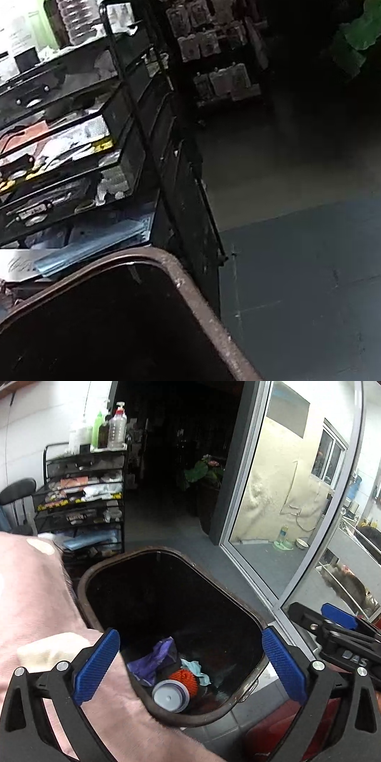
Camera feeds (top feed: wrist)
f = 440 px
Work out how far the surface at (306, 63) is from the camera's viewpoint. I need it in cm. It's roughly 330 cm from the lens.
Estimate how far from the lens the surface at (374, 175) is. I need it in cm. Roughly 171 cm.
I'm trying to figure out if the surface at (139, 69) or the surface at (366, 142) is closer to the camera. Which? The surface at (139, 69), by the look of it.
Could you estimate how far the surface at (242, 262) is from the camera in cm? Close to 145 cm.
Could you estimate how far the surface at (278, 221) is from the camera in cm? 159 cm or so.
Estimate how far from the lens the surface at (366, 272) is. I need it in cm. It's 119 cm away.
